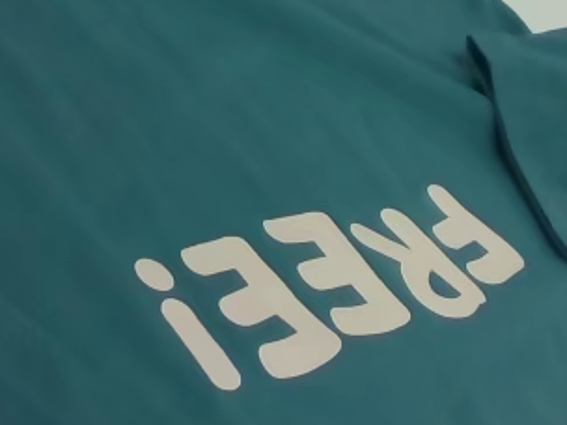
In three-dimensional space, how far apart are the point at (260, 321) and the point at (454, 308) (centimeters)?
Answer: 8.4 cm.
How far are the point at (357, 133) and the point at (228, 181) from each other (centimeters)?
Answer: 8.1 cm.
Compare the point at (228, 181) with the point at (357, 133): which one is closer to the camera?
Answer: The point at (228, 181).
How far back from the lens is the point at (314, 170) (centimeters)?
Answer: 41.8 cm.
From where this photo was taken, how far away is the point at (342, 239) (centimeters)?
Answer: 39.5 cm.
what is distance of the point at (469, 45) to the camera
Give it in centimeters.
Answer: 52.2 cm.
What's the depth to the point at (260, 321) (centimeters)?
Answer: 34.4 cm.
Please tell me the depth of the point at (454, 308) as seen from the camera. Give it in centimeters.
Answer: 39.7 cm.
